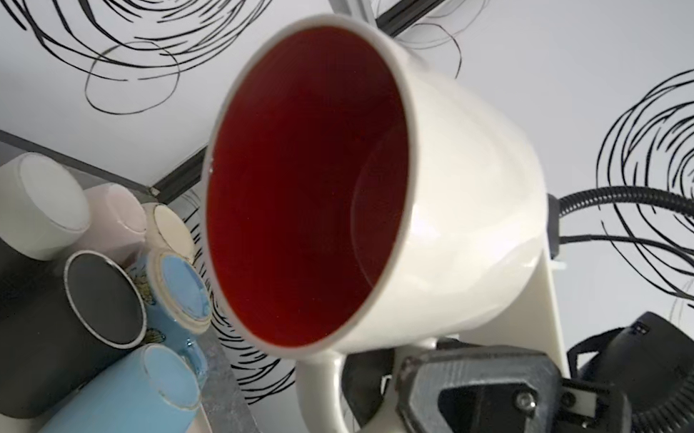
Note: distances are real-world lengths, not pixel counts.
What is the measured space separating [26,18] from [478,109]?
1.609 feet

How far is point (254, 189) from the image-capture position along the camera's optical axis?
154 mm

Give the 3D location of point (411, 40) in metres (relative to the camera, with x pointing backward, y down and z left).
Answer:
(-0.768, -0.262, -0.100)

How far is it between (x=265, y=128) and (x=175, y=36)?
48.8cm

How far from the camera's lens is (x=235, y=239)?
0.484 ft

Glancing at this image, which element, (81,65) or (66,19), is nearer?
(66,19)

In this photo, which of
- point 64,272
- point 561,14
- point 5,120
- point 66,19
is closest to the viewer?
point 64,272

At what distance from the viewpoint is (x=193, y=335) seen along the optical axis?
1.353 ft

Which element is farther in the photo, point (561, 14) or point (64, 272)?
point (561, 14)

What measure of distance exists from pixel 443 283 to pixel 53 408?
371 millimetres

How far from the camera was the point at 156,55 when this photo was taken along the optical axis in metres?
0.572

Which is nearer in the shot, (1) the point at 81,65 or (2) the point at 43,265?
(2) the point at 43,265

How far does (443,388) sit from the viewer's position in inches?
6.20

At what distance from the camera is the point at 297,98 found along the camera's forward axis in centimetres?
14.9

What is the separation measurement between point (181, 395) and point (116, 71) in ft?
1.285

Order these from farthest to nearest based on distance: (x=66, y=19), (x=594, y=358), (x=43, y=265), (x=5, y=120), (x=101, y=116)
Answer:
(x=101, y=116), (x=5, y=120), (x=66, y=19), (x=43, y=265), (x=594, y=358)

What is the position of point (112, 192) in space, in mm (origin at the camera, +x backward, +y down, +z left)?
(-421, -21, 213)

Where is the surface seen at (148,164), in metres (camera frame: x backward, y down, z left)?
(-0.736, -0.077, 0.314)

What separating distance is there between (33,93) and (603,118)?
2.366ft

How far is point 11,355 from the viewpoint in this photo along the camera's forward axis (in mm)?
316

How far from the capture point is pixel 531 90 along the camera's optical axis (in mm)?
712

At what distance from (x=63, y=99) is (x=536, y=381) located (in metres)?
0.571

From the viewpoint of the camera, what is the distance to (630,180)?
0.664 meters
